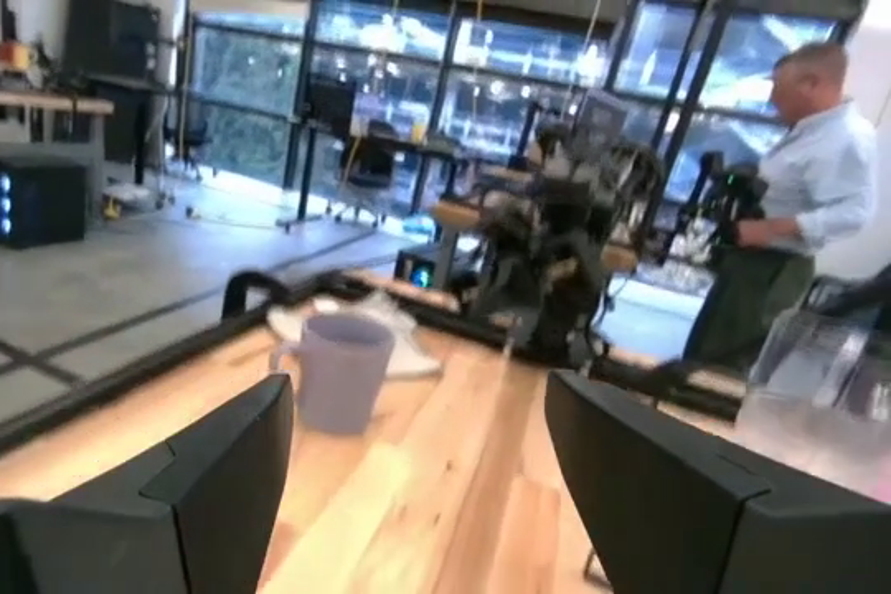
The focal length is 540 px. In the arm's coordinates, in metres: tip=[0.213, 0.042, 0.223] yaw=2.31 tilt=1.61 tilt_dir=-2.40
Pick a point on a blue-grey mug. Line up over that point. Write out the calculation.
Blue-grey mug: at (337, 372)
Going straight down, the gripper lands: below the image
Offset right in the image ≈ -0.004 m
Offset up in the image ≈ 0.337 m
Image right, in the arm's axes = (cos(yaw), sin(yaw)) = (cos(2.31), sin(2.31)) = (-0.674, 0.739)
Image up, in the arm's axes = (-sin(yaw), cos(yaw)) = (-0.739, -0.674)
Move = offset right * image right + offset up * image up = -0.004 * (-0.674, 0.739) + 0.337 * (-0.739, -0.674) = (-0.246, -0.230) m
New position = tip + move = (0.213, 0.042) + (-0.246, -0.230) = (-0.033, -0.188) m
Length of the move = sqrt((-0.246)^2 + (-0.230)^2) = 0.337 m
Lined up before moving (within 0.02 m)? 0.337 >= 0.02, so no
